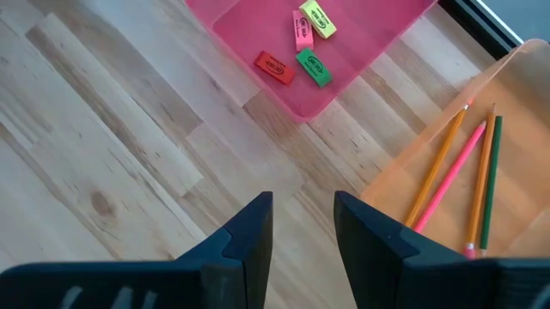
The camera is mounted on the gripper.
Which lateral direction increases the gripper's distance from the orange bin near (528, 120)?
Left.

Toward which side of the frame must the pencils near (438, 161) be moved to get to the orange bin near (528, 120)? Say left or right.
Right.

